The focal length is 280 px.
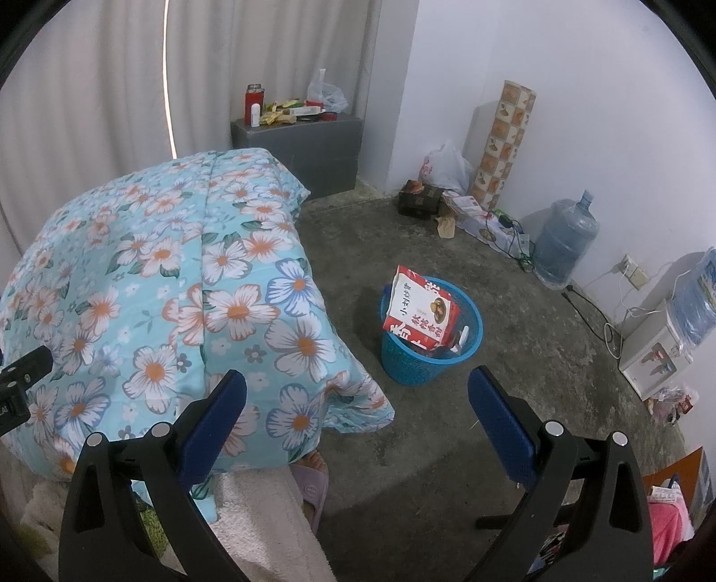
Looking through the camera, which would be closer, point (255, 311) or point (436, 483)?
point (255, 311)

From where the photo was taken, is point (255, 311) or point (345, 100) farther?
point (345, 100)

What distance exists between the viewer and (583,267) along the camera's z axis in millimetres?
1095

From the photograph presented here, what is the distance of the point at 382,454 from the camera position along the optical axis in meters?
0.581

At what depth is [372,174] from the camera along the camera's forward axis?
1390 mm

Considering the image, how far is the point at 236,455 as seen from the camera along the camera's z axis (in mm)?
176

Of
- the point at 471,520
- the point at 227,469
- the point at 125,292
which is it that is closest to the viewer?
the point at 227,469

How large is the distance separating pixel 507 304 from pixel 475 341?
50.0 centimetres

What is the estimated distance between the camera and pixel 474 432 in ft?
2.087

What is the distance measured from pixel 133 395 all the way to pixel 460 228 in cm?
135.7

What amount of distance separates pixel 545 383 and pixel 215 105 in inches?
67.33

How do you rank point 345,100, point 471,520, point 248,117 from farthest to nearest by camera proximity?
point 345,100
point 248,117
point 471,520

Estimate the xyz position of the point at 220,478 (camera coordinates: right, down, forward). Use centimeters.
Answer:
(-11.5, 15.5, 17.6)

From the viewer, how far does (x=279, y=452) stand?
0.652 ft

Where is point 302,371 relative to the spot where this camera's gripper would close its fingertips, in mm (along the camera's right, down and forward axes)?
(-45, 24, 85)

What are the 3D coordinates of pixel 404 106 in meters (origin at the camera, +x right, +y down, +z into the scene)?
(0.229, -0.913, 1.091)

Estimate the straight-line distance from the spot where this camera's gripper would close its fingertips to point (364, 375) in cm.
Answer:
15.9

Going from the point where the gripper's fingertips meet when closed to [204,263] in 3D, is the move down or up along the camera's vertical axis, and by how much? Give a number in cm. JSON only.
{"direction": "up", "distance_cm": 7.3}

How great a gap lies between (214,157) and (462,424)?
887mm

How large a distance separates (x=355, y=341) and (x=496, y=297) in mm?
591

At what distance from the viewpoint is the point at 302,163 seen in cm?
111.6

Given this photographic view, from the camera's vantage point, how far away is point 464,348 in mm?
595

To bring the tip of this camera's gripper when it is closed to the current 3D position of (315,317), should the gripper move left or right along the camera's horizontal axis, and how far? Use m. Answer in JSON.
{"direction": "left", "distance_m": 0.039}

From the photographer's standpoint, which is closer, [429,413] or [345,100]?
[429,413]

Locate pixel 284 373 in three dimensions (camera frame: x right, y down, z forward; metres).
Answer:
(-0.058, 0.061, 0.209)

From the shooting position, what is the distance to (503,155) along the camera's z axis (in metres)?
1.087

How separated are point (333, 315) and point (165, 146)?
3.436 ft
